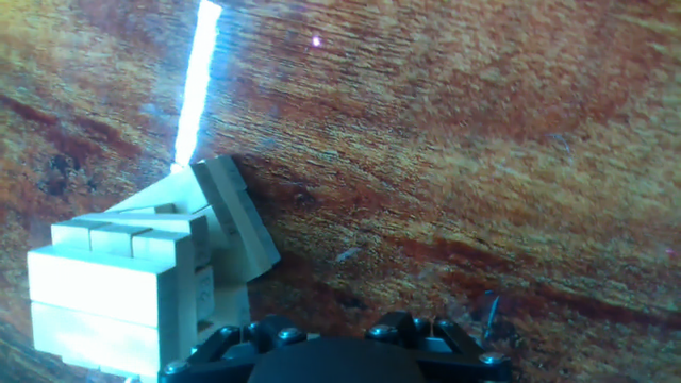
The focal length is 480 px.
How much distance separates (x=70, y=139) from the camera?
34.8 cm

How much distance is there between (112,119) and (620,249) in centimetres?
32.2

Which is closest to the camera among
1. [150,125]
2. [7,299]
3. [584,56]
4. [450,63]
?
[584,56]

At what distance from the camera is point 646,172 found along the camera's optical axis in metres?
0.234

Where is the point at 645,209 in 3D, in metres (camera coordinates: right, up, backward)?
(0.148, -0.011, -0.236)

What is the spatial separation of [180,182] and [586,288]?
8.87 inches

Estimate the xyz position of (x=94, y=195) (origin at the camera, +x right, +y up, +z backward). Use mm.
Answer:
(-180, -6, -348)

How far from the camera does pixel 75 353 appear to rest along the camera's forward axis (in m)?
0.230

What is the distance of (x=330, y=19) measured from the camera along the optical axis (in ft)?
0.899

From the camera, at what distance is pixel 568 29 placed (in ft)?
0.773

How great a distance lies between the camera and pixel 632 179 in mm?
237

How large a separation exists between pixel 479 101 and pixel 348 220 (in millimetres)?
101

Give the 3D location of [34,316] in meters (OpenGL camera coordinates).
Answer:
(-0.151, -0.063, -0.235)

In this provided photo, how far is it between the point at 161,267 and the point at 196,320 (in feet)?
0.119

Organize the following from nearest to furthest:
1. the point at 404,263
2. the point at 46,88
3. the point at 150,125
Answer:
1. the point at 404,263
2. the point at 150,125
3. the point at 46,88

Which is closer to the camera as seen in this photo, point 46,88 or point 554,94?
point 554,94

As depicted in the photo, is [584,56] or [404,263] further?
[404,263]

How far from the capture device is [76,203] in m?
0.355

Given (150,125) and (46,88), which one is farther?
(46,88)

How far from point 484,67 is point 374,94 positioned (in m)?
0.061

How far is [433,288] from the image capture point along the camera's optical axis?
27.7 cm

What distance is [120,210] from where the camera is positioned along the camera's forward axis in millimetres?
279

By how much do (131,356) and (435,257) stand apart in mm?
162
